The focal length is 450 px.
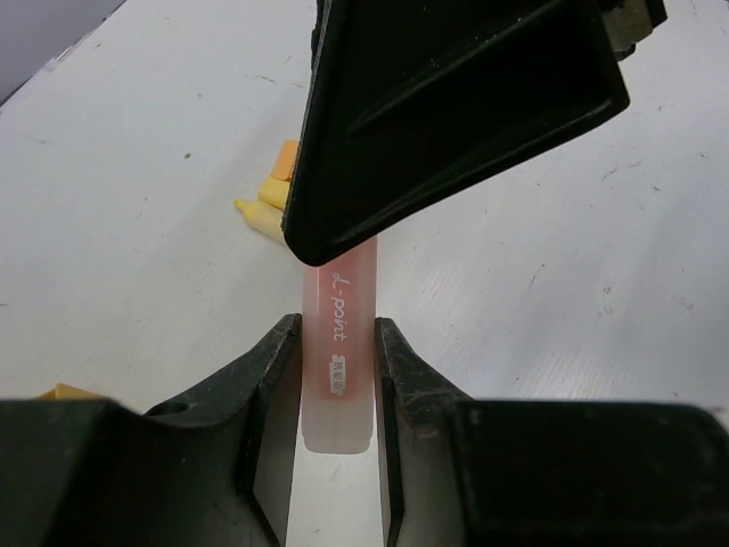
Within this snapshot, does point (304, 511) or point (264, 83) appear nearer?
point (304, 511)

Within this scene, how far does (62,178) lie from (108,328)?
0.172 metres

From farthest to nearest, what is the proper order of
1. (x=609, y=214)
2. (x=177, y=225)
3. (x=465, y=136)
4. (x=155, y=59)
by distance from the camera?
(x=155, y=59) > (x=177, y=225) > (x=609, y=214) > (x=465, y=136)

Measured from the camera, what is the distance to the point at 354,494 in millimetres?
296

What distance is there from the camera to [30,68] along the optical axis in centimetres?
50.6

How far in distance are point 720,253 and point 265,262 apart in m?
0.346

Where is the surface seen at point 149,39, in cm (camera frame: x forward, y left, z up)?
(48.6, 22.6, 26.2)

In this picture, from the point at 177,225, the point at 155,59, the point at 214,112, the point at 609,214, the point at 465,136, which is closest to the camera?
the point at 465,136

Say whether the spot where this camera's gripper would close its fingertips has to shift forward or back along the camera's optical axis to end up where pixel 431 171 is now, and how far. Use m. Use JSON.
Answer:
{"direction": "back", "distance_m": 0.045}

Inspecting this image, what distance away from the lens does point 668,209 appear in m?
0.344

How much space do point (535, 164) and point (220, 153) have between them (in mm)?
281

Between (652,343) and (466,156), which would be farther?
(652,343)

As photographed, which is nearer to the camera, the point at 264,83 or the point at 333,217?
the point at 333,217

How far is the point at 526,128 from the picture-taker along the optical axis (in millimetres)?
98

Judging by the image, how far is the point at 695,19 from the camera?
40.9 cm

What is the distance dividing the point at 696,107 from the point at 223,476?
0.471 meters

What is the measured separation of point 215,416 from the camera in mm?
69

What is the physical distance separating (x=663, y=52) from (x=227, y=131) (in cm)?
40.6

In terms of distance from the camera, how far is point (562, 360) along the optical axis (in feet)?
1.025

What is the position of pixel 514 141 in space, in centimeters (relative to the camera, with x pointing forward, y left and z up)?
(9.8, -3.5, 3.0)

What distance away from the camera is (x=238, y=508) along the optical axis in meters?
0.070

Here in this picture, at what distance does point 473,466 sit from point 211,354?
0.336 m

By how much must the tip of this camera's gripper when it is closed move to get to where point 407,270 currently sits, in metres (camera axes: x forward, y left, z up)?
(0.202, -0.046, 0.022)

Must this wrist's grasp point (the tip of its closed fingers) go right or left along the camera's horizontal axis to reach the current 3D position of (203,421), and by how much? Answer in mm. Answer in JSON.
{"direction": "left", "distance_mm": 17}

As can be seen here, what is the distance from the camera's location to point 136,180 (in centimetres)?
41.5

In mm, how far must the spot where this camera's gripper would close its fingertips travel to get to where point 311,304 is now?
17

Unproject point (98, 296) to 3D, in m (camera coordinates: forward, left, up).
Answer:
(0.373, 0.216, -0.016)
